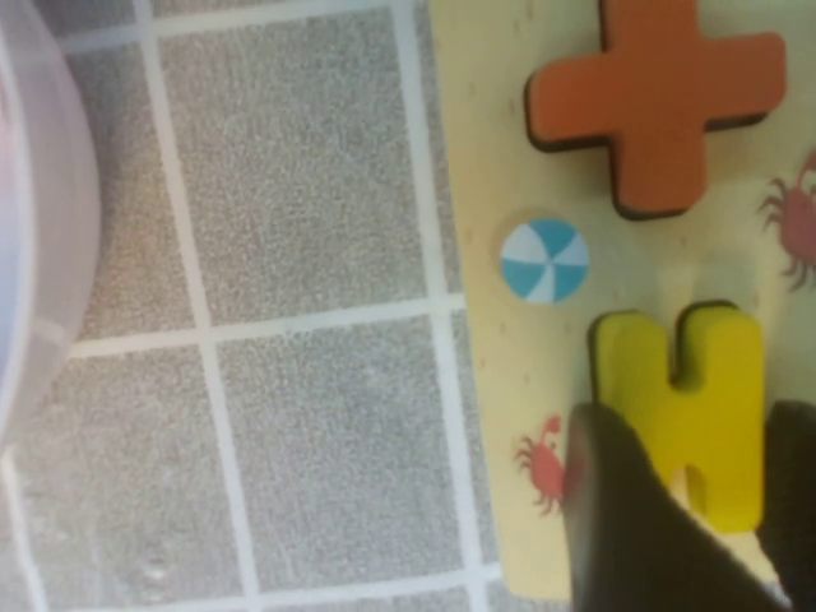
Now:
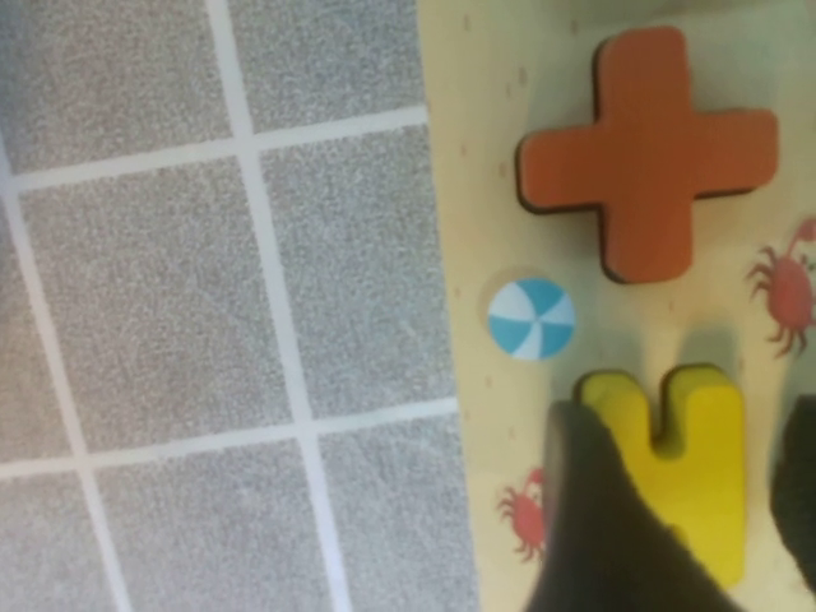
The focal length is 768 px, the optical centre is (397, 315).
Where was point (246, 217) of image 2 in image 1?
[395, 74]
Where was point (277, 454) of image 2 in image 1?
[407, 332]
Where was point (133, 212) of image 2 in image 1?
[277, 64]
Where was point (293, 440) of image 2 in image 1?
[426, 317]
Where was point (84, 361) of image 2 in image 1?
[214, 225]
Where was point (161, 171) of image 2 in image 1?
[310, 21]
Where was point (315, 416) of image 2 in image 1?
[450, 290]
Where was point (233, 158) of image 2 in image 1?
[387, 10]
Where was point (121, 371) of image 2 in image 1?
[253, 237]
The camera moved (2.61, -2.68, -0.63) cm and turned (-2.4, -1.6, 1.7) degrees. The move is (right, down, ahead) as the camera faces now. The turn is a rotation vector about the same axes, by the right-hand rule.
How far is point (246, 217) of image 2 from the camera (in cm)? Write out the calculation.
Same point in image 1: (395, 74)
Lens distortion: small
Without the rotation = (395, 74) rotated by (2.4, 1.6, -1.7) degrees = (409, 38)
Disparity in y = 38 - 217 = -179 px
Pixels from centre = 38 - 315 = -277 px
Depth = (focal length * move down - pixels from centre * move ahead) / disparity = (768 * (-2.68) - (-277) * (-0.63)) / (-179) = (-2058.24 - 174.51) / (-179) = -2232.75 / (-179) = 12.5 cm
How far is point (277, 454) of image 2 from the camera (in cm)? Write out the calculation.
Same point in image 1: (407, 332)
Lens distortion: small
Without the rotation = (407, 332) rotated by (2.4, 1.6, -1.7) degrees = (428, 299)
Disparity in y = 299 - 454 = -155 px
Pixels from centre = 299 - 315 = -16 px
Depth = (focal length * move down - pixels from centre * move ahead) / disparity = (768 * (-2.68) - (-16) * (-0.63)) / (-155) = (-2058.24 - 10.08) / (-155) = -2068.32 / (-155) = 13.3 cm
